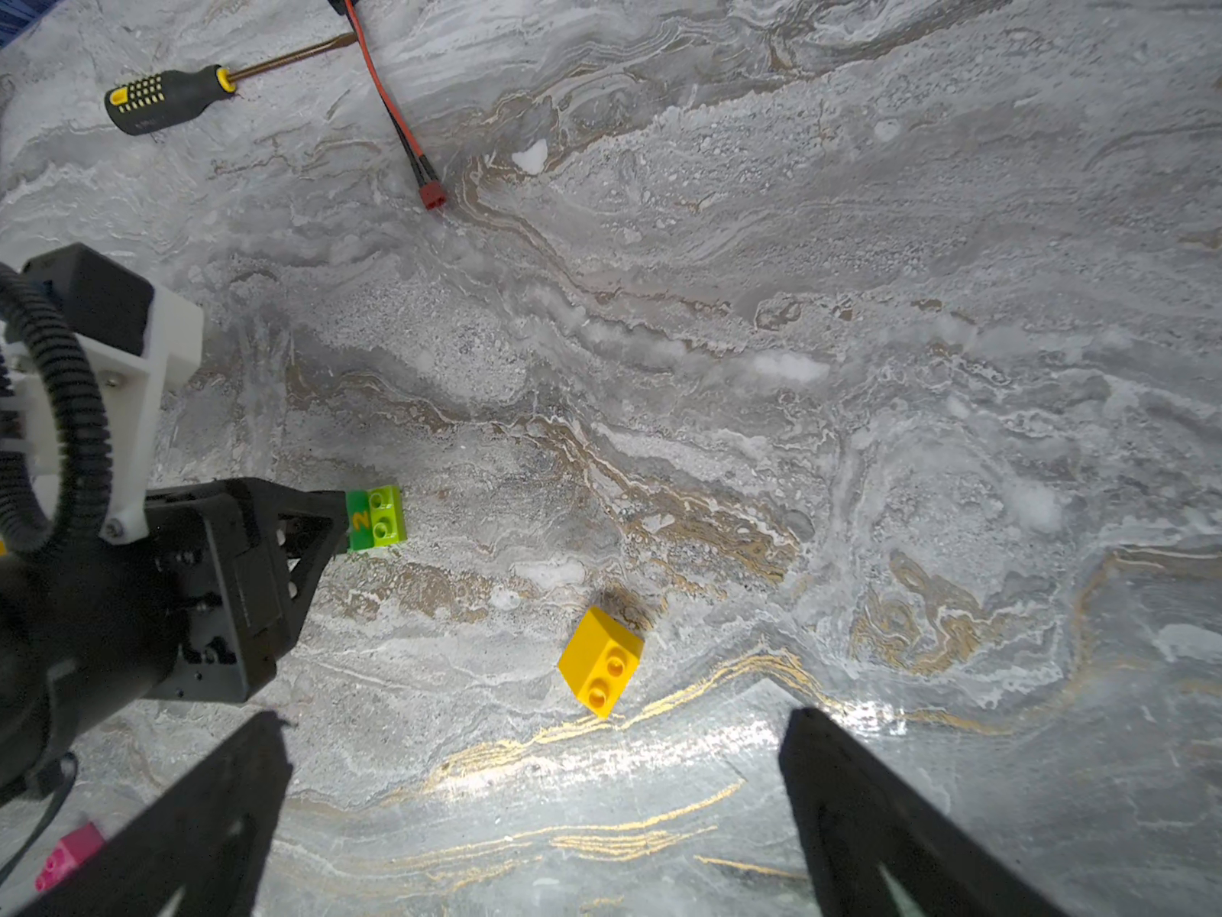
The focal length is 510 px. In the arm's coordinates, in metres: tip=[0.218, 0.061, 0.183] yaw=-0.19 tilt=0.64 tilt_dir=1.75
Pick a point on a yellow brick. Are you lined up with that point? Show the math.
Yellow brick: at (599, 659)
Going straight down, the gripper lands at: (636, 599)
Offset right in the image ≈ -0.014 m
Offset up in the image ≈ -0.022 m
Image right, in the arm's axes = (cos(yaw), sin(yaw)) = (cos(-0.19), sin(-0.19)) = (0.982, -0.189)
Image up, in the arm's axes = (-sin(yaw), cos(yaw)) = (0.189, 0.982)
Move = offset right × image right + offset up × image up = -0.014 × (0.982, -0.189) + (-0.022) × (0.189, 0.982) = (-0.018, -0.019) m
Target = tip + move = (0.218, 0.061) + (-0.018, -0.019) = (0.200, 0.042) m
Length of the move = √((-0.018)² + (-0.019)²) = 0.026 m
Lined up (within 0.02 m)? 0.026 ≥ 0.02, so no
